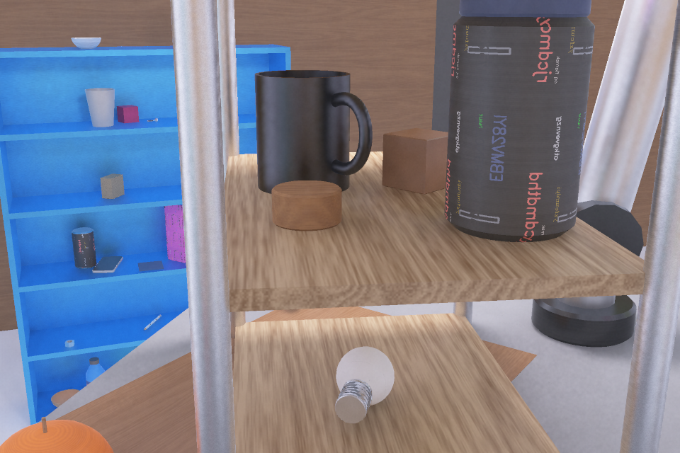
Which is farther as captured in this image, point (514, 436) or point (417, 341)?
point (417, 341)

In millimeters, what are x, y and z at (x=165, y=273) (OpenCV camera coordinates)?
(-554, 150, 2322)

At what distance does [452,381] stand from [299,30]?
2629mm

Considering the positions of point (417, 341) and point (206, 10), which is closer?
point (206, 10)

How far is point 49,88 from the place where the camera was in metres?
2.243

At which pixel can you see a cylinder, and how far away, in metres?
(307, 205), 0.472 metres

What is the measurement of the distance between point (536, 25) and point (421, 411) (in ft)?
1.100

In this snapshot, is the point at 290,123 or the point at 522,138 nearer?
the point at 522,138

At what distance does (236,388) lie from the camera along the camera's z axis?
0.646 metres

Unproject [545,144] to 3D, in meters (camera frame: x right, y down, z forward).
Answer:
(0.122, -0.049, 0.434)

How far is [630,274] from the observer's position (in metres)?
0.403

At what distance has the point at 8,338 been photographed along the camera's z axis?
2927mm

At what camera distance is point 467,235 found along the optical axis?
471 millimetres

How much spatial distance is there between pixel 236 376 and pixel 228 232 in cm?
23.5

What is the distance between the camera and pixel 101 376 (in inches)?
27.28

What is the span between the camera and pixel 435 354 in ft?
2.336

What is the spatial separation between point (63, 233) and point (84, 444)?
2.052 metres

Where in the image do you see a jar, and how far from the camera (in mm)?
(517,117), 430 mm

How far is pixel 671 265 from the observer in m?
0.393
